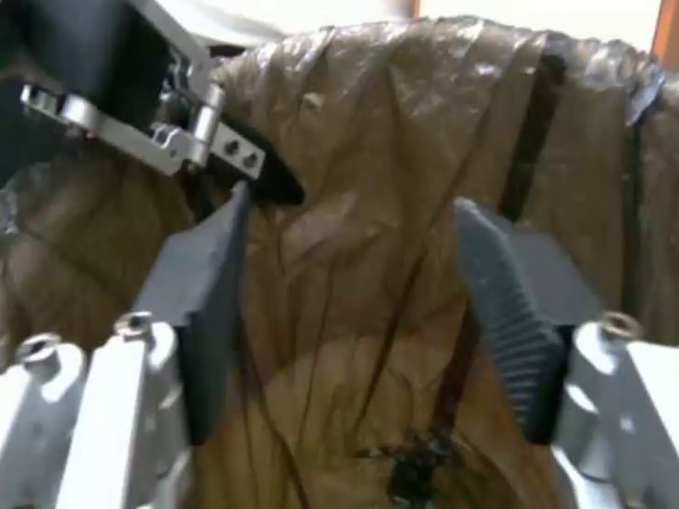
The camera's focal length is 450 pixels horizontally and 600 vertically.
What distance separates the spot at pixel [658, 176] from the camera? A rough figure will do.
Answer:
16 centimetres
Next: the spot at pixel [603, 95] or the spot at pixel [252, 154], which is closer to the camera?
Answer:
the spot at pixel [603, 95]
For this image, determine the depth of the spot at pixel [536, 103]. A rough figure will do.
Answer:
17 centimetres
